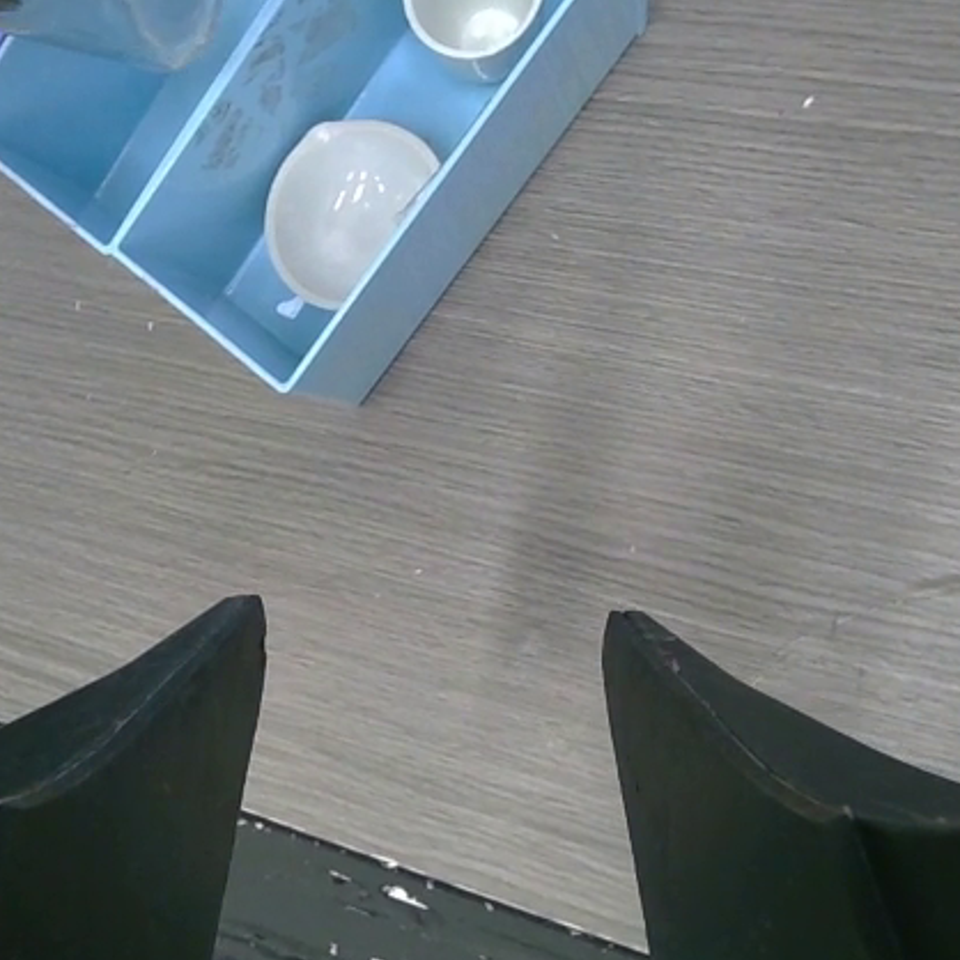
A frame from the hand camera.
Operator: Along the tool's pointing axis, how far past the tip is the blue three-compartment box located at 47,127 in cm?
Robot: approximately 22.5cm
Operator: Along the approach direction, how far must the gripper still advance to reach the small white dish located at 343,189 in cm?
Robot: approximately 20.1cm
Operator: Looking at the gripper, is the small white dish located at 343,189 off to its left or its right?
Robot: left
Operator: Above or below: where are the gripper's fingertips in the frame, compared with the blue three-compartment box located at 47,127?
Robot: below
